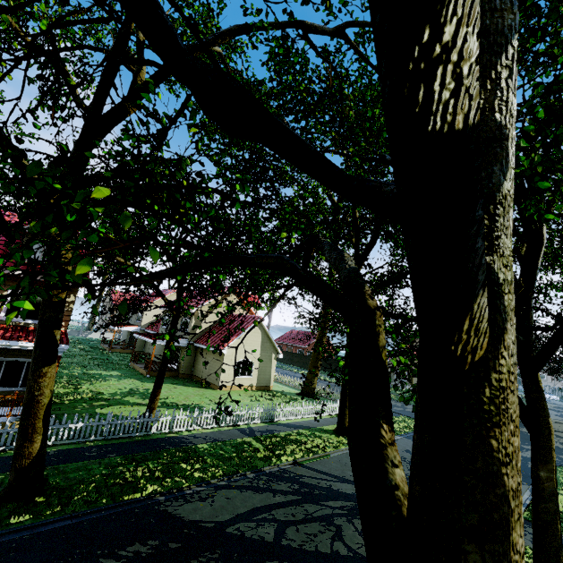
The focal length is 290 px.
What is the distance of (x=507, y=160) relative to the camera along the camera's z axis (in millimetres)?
1779

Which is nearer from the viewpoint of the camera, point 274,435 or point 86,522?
point 86,522

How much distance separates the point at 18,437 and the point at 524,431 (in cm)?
3697

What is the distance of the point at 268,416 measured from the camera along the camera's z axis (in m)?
17.8

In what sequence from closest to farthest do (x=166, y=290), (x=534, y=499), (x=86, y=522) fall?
1. (x=86, y=522)
2. (x=534, y=499)
3. (x=166, y=290)

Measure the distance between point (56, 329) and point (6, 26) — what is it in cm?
878

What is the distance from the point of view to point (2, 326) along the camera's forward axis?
40.9ft

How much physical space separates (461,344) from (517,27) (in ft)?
6.82

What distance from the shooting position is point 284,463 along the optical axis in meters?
12.7

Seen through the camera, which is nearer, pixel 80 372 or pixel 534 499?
pixel 534 499

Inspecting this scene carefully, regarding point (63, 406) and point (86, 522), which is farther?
point (63, 406)

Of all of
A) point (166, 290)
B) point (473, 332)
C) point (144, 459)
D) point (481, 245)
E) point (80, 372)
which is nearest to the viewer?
point (481, 245)

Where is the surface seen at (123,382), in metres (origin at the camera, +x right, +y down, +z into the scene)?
(-12.00, 7.66, 21.78)

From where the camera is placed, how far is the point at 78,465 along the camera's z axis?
9.87m

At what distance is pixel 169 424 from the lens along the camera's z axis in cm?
1473

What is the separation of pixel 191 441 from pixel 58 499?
559 cm

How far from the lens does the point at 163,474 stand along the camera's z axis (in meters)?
10.2

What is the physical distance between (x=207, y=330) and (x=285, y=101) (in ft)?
76.0

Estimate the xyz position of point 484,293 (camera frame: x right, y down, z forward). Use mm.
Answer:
(971, 55, 1367)

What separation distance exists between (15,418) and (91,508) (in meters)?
6.68

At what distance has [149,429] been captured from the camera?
45.3 ft

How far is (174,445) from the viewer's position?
12.6m

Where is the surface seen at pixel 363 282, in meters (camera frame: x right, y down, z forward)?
(0.87, 0.01, 3.02)
